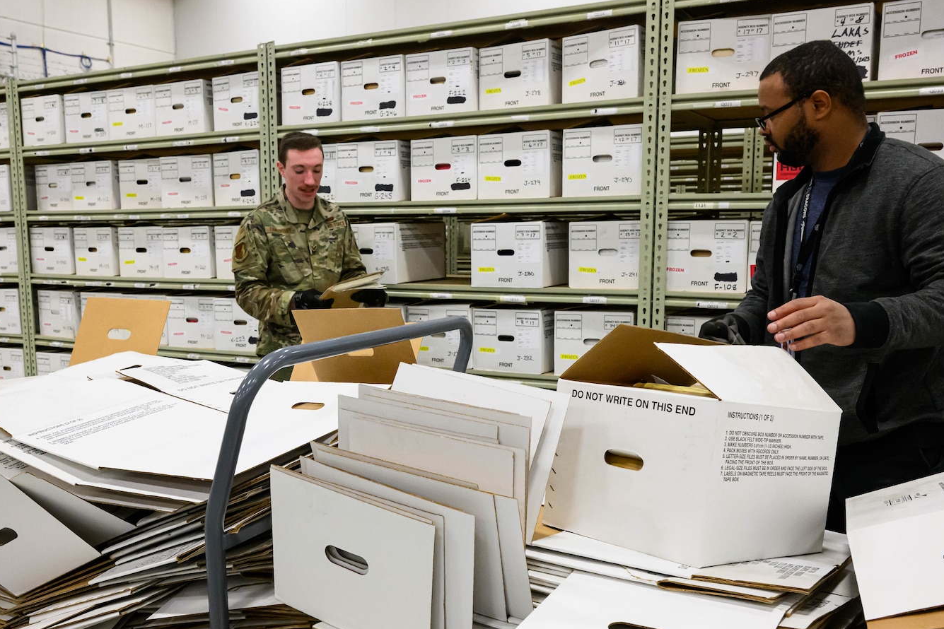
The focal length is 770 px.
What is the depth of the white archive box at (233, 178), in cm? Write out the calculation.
Opposite edges: (236, 151), (236, 205)
Actual size ≈ 27.6 cm
Size in the image = 205 - 151 = 54 px
Distance from the camera = focal length * actual size / size in the image = 770 * 27.6 / 54 = 393.6 cm
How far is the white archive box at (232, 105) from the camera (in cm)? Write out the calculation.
Opposite edges: (235, 74), (235, 129)
Actual size ≈ 27.7 cm
Size in the image = 129 - 74 = 55 px
Distance from the camera = focal length * actual size / size in the image = 770 * 27.7 / 55 = 387.8 cm
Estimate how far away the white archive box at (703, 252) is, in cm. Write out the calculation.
Opposite edges: (667, 256), (748, 256)
Actual size ≈ 30.7 cm
Size in the image = 748 - 667 = 81 px
Distance from the camera = focal length * actual size / size in the image = 770 * 30.7 / 81 = 291.8 cm
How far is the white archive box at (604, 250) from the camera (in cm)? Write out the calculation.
Opposite edges: (569, 254), (639, 254)
Actual size ≈ 28.5 cm
Size in the image = 639 - 569 = 70 px
Distance from the camera = focal length * actual size / size in the image = 770 * 28.5 / 70 = 313.5 cm
